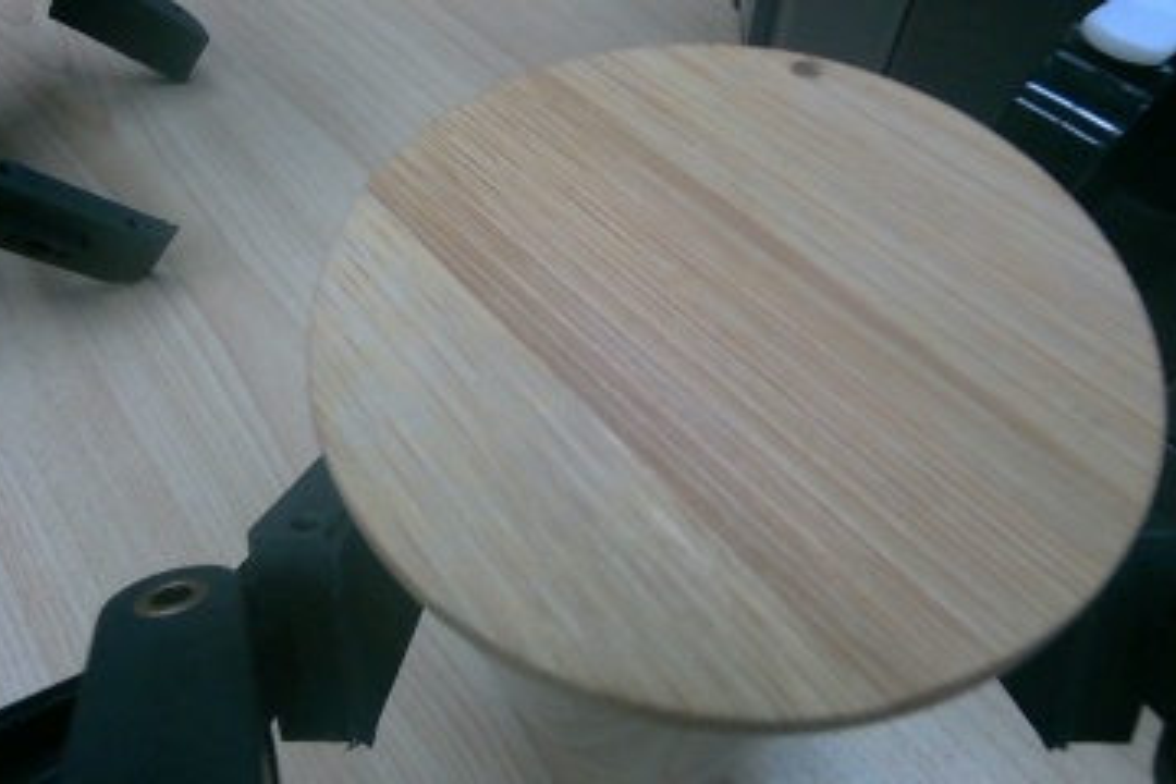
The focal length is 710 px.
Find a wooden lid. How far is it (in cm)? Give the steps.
Location: (733, 370)
Edge pixels: (310, 331), (1160, 437)
Size in pixels = sqrt((1160 - 310)**2 + (437 - 331)**2) = 857 px
Real size ~ 7.5 cm
Depth = focal length * real size / size in pixels = 710 * 7.5 / 857 = 6.2 cm
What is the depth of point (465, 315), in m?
0.07
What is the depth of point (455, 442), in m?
0.06
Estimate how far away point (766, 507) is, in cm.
5.7
